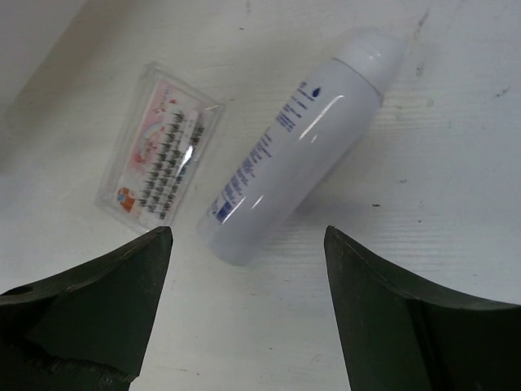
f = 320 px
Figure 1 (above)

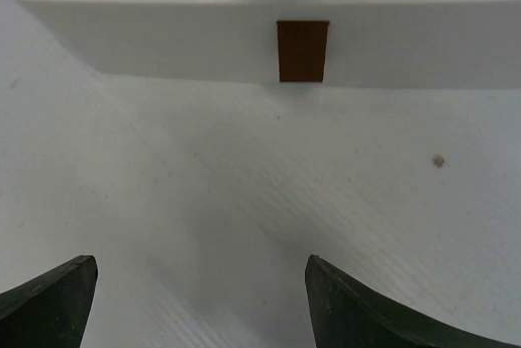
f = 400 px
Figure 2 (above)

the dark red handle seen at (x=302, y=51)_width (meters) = 0.020
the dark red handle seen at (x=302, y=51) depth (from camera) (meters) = 0.164
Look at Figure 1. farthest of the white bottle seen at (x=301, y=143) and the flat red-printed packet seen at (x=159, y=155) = flat red-printed packet
